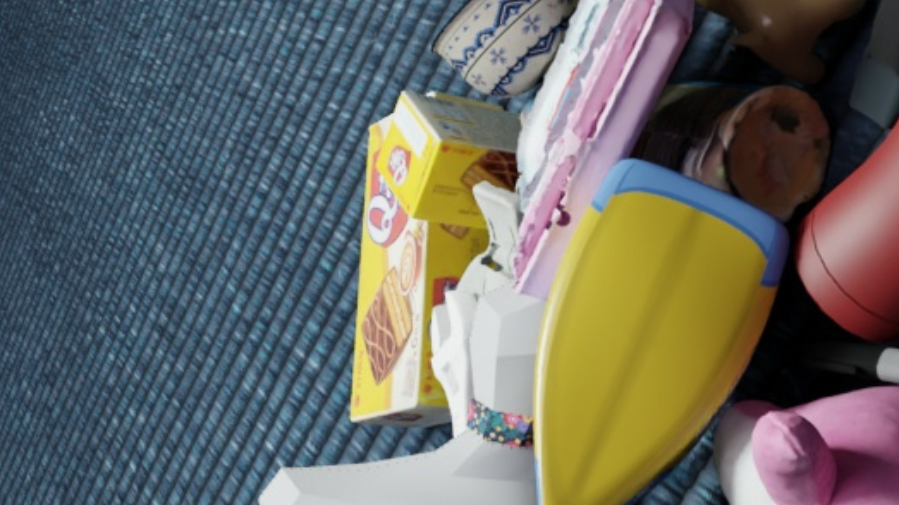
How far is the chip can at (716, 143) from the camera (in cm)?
92.6
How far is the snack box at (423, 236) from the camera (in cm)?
116.0
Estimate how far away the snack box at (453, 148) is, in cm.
107.9
